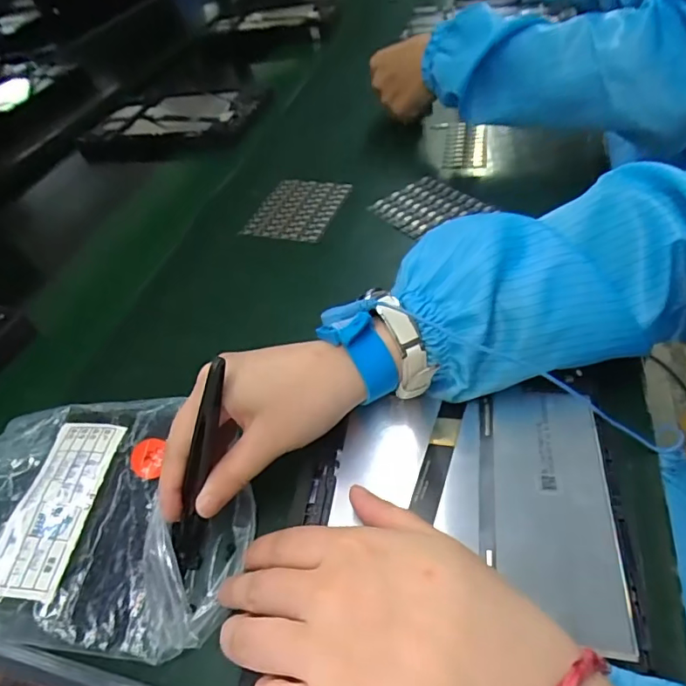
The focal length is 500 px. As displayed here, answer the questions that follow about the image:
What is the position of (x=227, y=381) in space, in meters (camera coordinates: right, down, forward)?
(-0.055, 0.018, 0.236)

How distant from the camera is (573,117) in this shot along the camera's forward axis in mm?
427

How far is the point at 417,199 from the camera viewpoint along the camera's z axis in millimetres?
474

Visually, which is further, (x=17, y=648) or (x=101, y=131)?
(x=101, y=131)

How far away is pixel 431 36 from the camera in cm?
48.5

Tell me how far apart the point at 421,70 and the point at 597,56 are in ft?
0.550

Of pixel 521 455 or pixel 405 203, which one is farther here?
pixel 405 203

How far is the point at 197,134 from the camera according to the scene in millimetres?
605

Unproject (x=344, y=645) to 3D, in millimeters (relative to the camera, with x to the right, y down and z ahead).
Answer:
(0, 104, 171)

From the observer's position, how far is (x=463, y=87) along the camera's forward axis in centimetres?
44.9

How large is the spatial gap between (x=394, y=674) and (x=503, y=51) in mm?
463

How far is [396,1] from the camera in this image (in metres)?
0.934

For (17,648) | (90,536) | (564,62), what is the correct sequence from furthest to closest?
(564,62) → (90,536) → (17,648)

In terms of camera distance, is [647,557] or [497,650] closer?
[497,650]

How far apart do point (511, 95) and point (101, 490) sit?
449 mm

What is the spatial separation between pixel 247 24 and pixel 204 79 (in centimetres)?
31.5

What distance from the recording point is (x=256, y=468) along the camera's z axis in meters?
0.245

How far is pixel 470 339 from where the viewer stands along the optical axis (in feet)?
0.812

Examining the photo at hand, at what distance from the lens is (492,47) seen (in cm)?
42.7

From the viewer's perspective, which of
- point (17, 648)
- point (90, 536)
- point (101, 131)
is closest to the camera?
point (17, 648)

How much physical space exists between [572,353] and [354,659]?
181 mm

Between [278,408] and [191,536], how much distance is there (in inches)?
3.56

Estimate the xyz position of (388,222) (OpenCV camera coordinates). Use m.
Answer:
(0.042, -0.111, 0.458)
